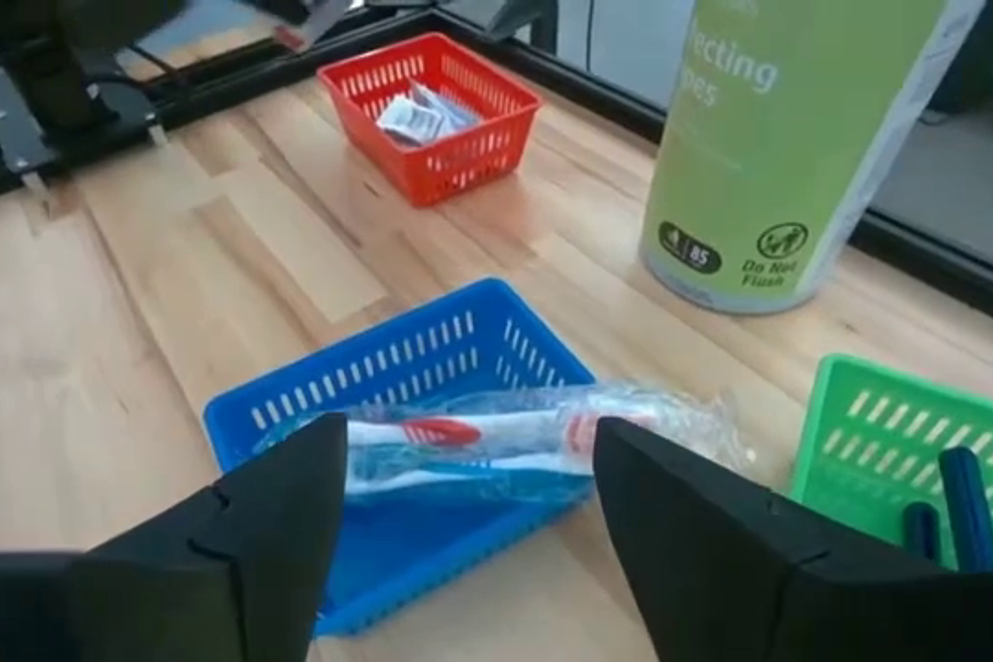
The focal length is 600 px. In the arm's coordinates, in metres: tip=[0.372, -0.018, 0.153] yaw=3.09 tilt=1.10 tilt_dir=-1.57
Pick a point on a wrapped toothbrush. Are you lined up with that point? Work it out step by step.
Wrapped toothbrush: at (525, 442)
Spot straight below the gripper: below the picture
Error right in the picture ~ 0.015 m
Error up in the picture ~ 0.058 m
Picture right, in the arm's axes = (cos(yaw), sin(yaw)) = (cos(3.09), sin(3.09)) = (-0.999, 0.052)
Picture up, in the arm's axes = (-sin(yaw), cos(yaw)) = (-0.052, -0.999)
Move = error right * picture right + error up * picture up = 0.015 * (-0.999, 0.052) + 0.058 * (-0.052, -0.999) = (-0.018, -0.057) m
Target = tip + move = (0.372, -0.018) + (-0.018, -0.057) = (0.354, -0.075) m
Distance to move = sqrt((-0.018)**2 + (-0.057)**2) = 0.060 m
Lined up (within 0.02 m)? 0.060 >= 0.02, so no
